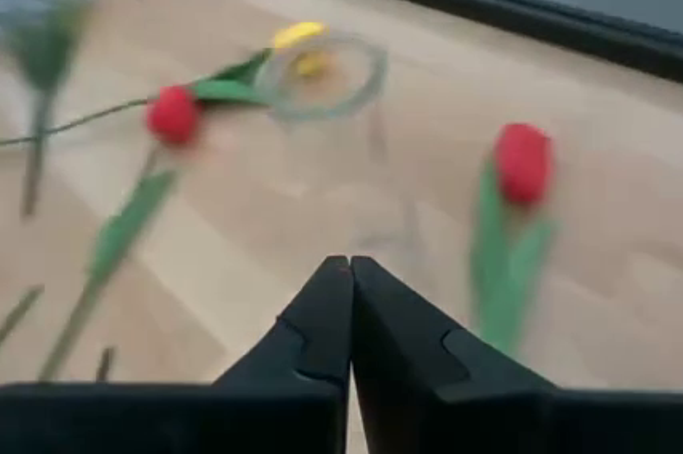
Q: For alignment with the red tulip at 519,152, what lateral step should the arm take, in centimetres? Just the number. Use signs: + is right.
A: 10.5
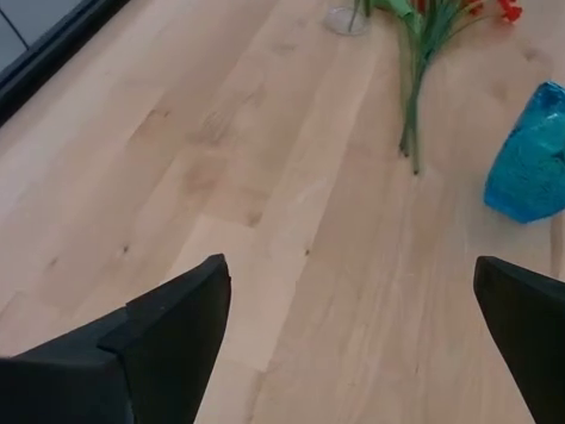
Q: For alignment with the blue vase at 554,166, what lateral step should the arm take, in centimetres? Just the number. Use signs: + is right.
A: 15.6
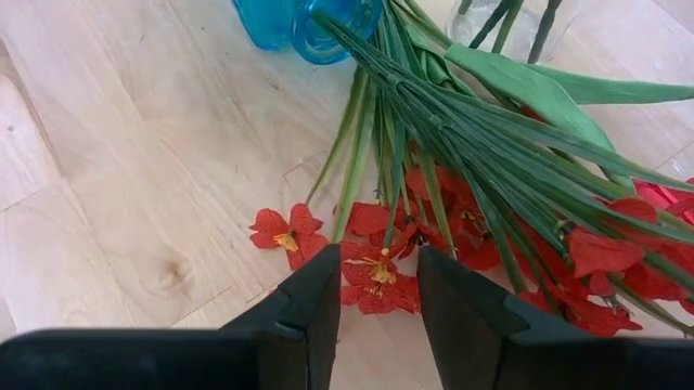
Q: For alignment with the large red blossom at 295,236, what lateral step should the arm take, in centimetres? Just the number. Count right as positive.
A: -3.5
